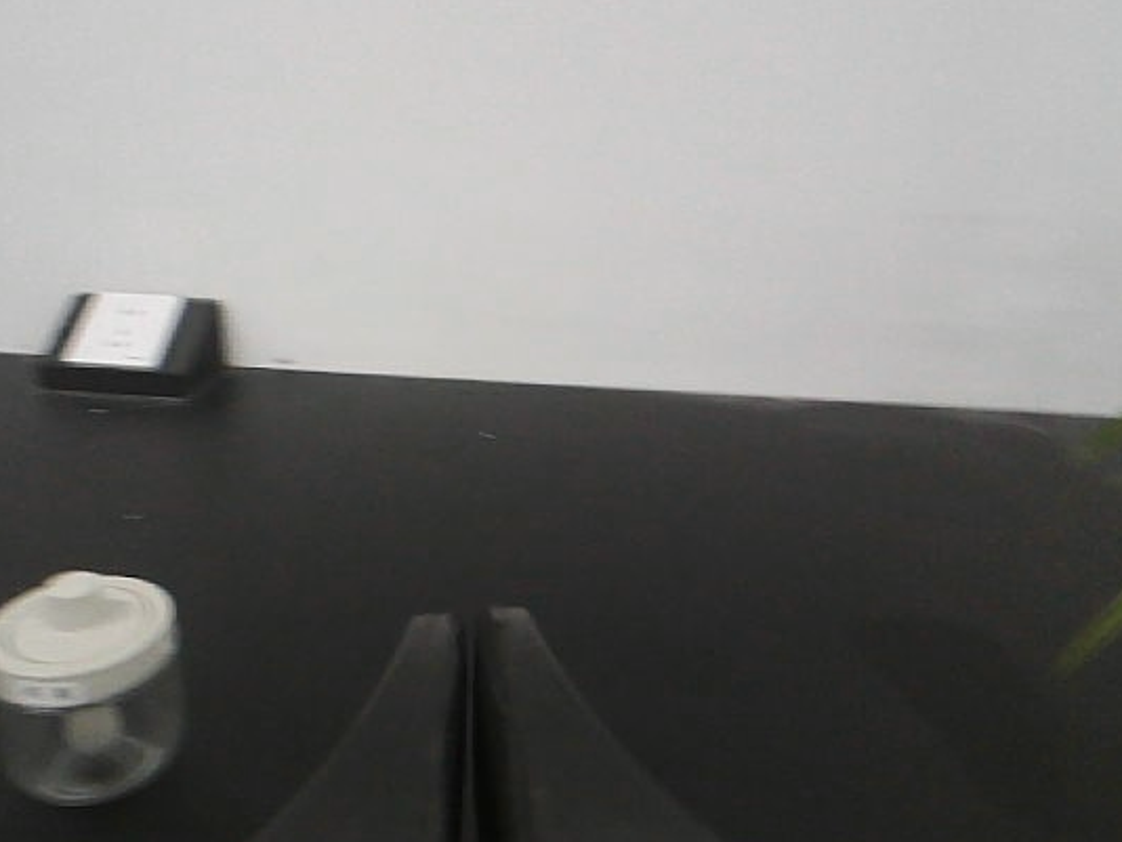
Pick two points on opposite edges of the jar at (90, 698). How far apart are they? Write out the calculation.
Physical size ≈ 10.5 cm
Edges: (63, 574), (113, 800)
Size in pixels = √((113 - 63)² + (800 - 574)²) = 231 px
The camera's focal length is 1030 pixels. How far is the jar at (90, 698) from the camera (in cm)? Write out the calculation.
Depth = focal length × physical size / size in pixels = 1030 × 10.5 / 231 = 46.8 cm
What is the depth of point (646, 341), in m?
0.933
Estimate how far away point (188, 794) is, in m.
0.487
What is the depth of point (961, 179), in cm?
83.9
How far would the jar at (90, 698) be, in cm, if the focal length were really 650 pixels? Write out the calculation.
Depth = focal length × physical size / size in pixels = 650 × 10.5 / 231 = 29.5 cm
